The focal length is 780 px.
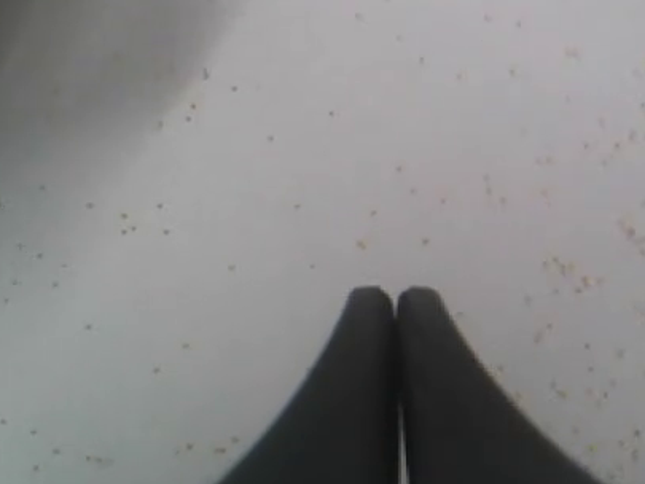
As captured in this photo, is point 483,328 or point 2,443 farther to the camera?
point 2,443

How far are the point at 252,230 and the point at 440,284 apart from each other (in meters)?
0.058

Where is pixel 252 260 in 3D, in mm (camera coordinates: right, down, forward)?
(-21, 5, 237)

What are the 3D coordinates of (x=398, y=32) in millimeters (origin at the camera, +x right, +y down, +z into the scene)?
(23, -63, 232)

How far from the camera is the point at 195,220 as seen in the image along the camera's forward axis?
9.51 inches

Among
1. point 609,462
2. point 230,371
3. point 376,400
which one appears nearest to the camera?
point 376,400

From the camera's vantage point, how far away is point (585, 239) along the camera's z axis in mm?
218

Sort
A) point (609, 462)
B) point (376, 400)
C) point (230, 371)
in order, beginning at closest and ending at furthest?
point (376, 400), point (609, 462), point (230, 371)

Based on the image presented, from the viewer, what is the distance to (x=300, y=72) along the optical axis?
23.8 cm

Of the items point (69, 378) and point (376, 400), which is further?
point (69, 378)

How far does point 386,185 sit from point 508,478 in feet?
0.517

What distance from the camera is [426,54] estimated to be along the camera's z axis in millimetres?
230

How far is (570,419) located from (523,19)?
0.115 m

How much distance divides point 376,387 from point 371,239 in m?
0.134

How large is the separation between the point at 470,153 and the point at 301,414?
0.495 ft

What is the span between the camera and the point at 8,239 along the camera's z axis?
0.834 ft

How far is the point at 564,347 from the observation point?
0.715 feet

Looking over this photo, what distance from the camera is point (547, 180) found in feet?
0.724

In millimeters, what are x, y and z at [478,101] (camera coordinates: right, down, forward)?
(46, -41, 226)

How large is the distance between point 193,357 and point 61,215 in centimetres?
6.1

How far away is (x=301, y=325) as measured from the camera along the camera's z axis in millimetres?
232

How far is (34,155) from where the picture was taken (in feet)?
0.836

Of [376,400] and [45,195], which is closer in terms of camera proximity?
[376,400]
